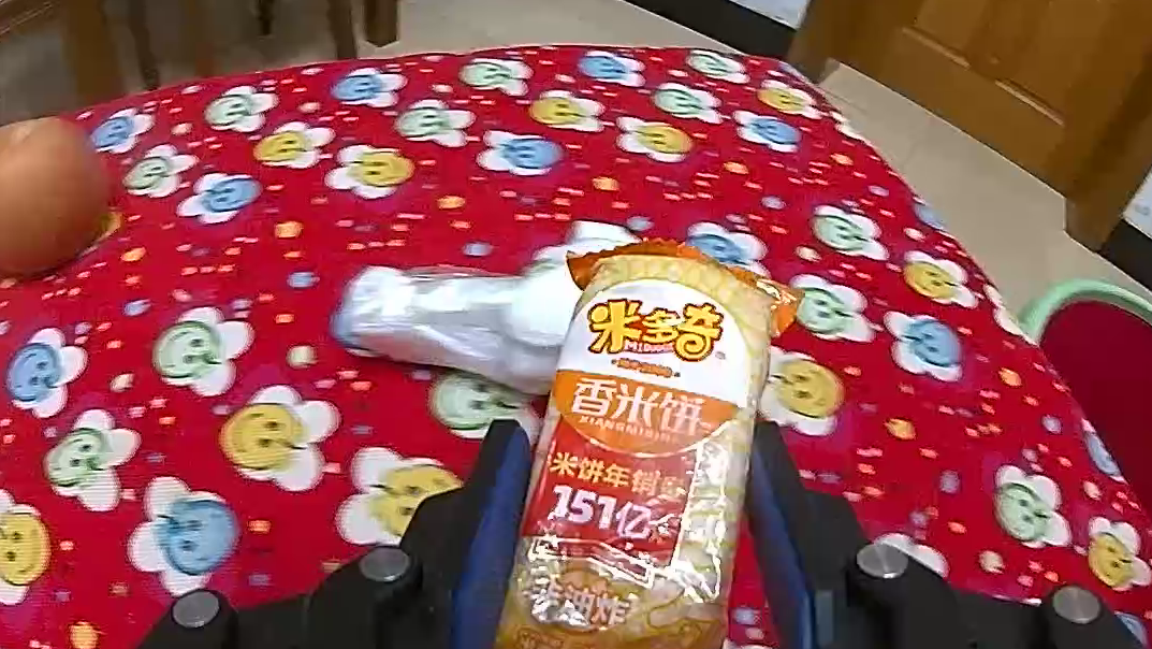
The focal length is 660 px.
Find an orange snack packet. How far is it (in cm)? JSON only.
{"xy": [611, 632], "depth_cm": 9.2}
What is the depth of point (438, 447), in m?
0.196
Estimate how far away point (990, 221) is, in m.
1.407
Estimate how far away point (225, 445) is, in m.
0.175
